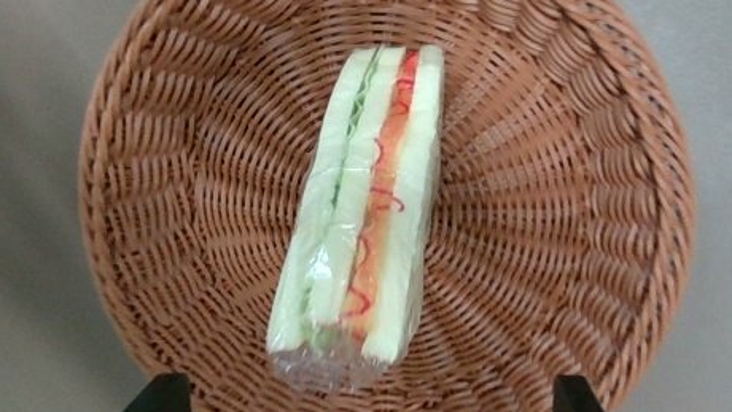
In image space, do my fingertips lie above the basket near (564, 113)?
no
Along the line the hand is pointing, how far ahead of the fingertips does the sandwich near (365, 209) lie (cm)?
9
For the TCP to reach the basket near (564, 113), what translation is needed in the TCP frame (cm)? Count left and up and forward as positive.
[-8, 6, 16]
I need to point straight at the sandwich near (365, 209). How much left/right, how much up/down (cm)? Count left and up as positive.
[1, 3]
